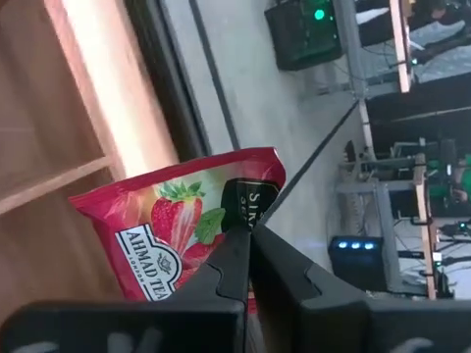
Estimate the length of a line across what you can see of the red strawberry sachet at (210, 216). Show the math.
Actual span ≈ 5.9 cm
Edges: (106, 251), (276, 195)
Span in the image = √((276 − 106)² + (251 − 195)²) = 179 px
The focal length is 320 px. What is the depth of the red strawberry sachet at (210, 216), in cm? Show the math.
Depth = focal length × actual span / span in the image = 320 × 5.9 / 179 = 10.5 cm
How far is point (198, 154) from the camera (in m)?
0.248
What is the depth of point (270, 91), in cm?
236.3
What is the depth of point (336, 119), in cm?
367.2
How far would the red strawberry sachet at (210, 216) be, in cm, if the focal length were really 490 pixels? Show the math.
Depth = focal length × actual span / span in the image = 490 × 5.9 / 179 = 16.2 cm
